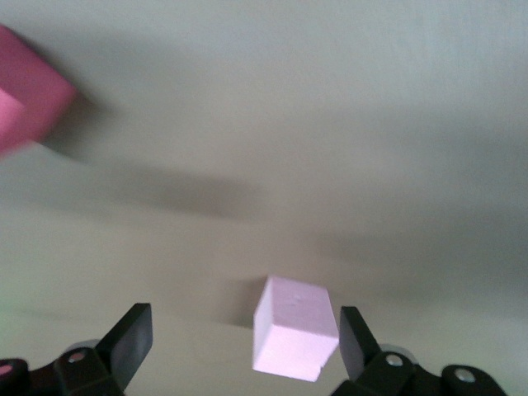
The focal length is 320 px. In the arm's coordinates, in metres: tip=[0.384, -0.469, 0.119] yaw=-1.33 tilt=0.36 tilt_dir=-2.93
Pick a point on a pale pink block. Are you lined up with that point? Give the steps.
Pale pink block: at (293, 338)
Spot straight below the gripper: (255, 210)
Error right in the picture: about 0.031 m
Error up in the picture: about -0.088 m
Picture right, in the arm's axes = (cos(yaw), sin(yaw)) = (cos(-1.33), sin(-1.33)) = (0.238, -0.971)
Picture up, in the arm's axes = (-sin(yaw), cos(yaw)) = (0.971, 0.238)
Move = error right * picture right + error up * picture up = 0.031 * (0.238, -0.971) + (-0.088) * (0.971, 0.238) = (-0.078, -0.051) m
New position = tip + move = (0.384, -0.469) + (-0.078, -0.051) = (0.306, -0.520) m
Length of the move = sqrt((-0.078)^2 + (-0.051)^2) = 0.093 m
Lined up (within 0.02 m)? 0.093 >= 0.02, so no
